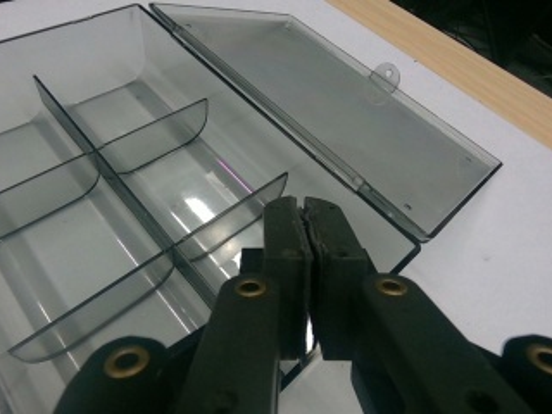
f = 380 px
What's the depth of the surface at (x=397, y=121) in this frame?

9.2 inches

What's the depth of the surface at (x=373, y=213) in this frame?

5.5 inches

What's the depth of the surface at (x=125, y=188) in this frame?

5.9 inches

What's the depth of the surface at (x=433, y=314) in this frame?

2.5 inches

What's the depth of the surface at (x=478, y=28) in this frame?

59.4 inches

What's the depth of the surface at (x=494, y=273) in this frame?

7.1 inches

